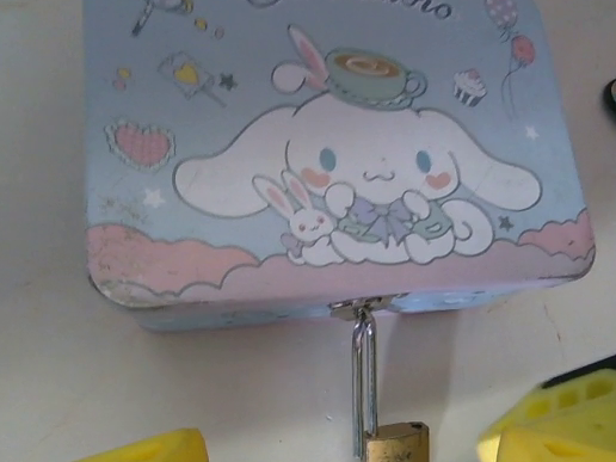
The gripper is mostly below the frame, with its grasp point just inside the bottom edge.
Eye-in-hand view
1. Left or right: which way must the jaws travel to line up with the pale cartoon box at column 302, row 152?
Left
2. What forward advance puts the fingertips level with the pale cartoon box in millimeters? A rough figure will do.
85 millimeters
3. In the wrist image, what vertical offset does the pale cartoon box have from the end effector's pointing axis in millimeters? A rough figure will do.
Up by 43 millimeters
